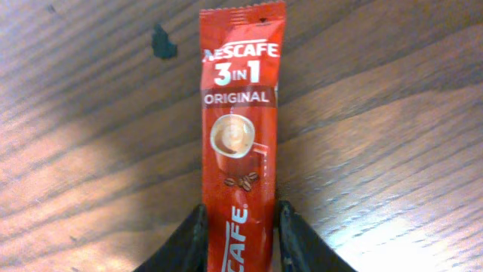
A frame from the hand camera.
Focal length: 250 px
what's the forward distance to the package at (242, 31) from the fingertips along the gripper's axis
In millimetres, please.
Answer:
about 19 mm
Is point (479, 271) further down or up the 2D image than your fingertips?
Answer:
down
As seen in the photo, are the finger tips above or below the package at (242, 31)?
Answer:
below
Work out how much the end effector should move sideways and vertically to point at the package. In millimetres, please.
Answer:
right 1 mm; up 69 mm
